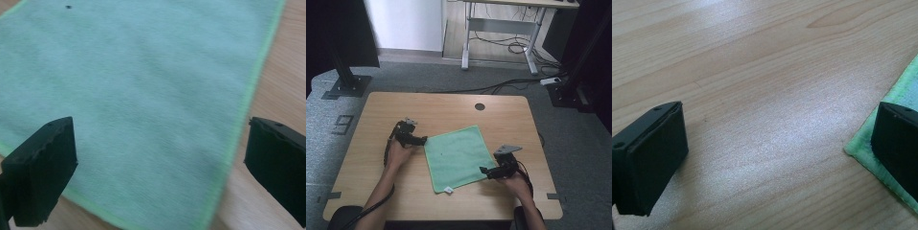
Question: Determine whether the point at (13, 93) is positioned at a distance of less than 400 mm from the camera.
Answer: yes

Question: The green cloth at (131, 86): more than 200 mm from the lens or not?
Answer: no

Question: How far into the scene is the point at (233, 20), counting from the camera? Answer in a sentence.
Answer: The point at (233, 20) sits about 196 mm away.

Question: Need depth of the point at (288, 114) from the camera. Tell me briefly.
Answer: About 147 mm.

